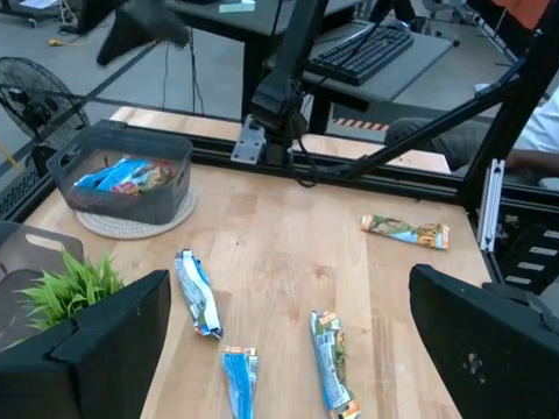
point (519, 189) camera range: 75.1 cm
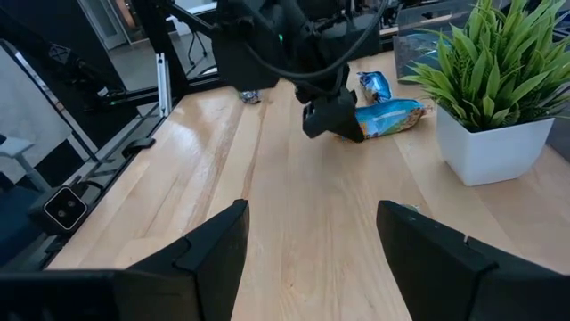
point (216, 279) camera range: 7.0 cm
